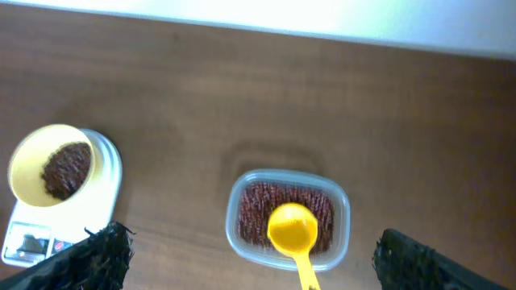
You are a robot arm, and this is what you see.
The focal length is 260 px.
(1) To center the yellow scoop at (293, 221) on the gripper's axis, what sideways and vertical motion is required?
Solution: It's 4.8 cm to the right and 16.7 cm down.
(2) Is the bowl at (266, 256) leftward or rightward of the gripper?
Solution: Right for the bowl at (266, 256).
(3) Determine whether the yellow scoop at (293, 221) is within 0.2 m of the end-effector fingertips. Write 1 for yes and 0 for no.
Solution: 0
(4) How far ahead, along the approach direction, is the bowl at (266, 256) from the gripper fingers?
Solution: About 17.6 cm.
